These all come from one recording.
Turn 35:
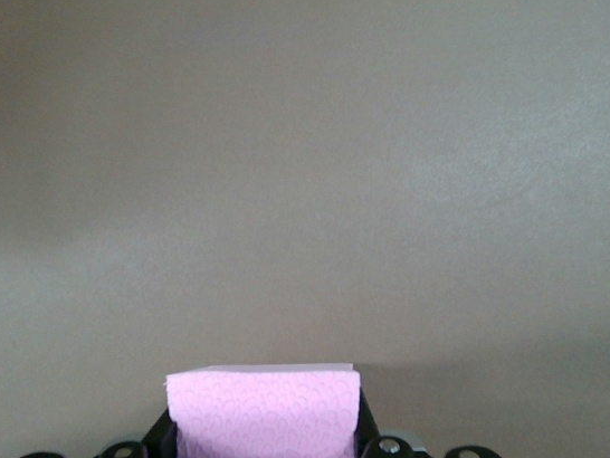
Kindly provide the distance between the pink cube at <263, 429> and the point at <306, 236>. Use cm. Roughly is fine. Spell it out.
ten centimetres
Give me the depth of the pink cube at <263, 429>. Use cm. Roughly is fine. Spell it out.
twelve centimetres
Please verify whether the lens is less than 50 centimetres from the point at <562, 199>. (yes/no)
yes
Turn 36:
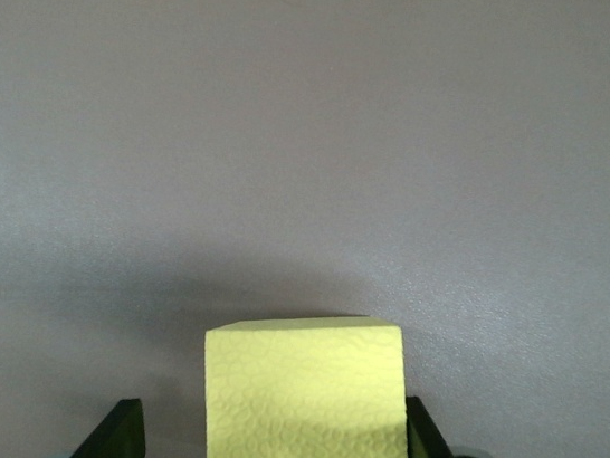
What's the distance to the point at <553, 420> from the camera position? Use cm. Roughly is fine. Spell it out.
eighteen centimetres
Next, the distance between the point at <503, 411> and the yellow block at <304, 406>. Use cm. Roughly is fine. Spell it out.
ten centimetres
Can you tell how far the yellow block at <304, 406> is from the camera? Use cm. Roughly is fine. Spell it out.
thirteen centimetres
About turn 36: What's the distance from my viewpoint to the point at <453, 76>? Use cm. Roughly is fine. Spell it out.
twenty-one centimetres
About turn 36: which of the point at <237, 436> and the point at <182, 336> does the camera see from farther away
the point at <182, 336>
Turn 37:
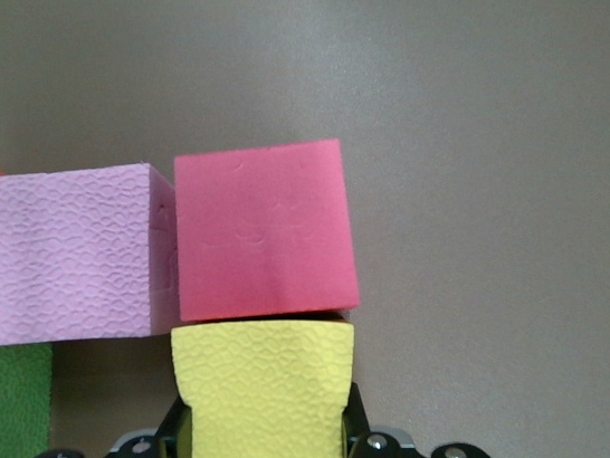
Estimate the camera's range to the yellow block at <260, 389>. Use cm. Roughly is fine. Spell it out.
thirteen centimetres
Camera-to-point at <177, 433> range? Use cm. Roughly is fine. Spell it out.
twelve centimetres
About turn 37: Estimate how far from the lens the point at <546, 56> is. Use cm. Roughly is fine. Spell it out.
twenty-two centimetres
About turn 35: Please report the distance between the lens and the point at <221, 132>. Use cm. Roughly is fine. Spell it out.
twenty-two centimetres
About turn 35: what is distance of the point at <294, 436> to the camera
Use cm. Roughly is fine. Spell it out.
twelve centimetres
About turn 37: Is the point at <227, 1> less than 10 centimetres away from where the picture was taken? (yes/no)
no
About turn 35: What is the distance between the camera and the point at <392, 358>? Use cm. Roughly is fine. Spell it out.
twenty centimetres
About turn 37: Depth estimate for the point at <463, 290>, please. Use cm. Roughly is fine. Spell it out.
twenty centimetres
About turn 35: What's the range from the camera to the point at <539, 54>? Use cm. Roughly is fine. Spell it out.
twenty-one centimetres
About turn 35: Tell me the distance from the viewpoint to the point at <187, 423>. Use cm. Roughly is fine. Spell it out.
twelve centimetres
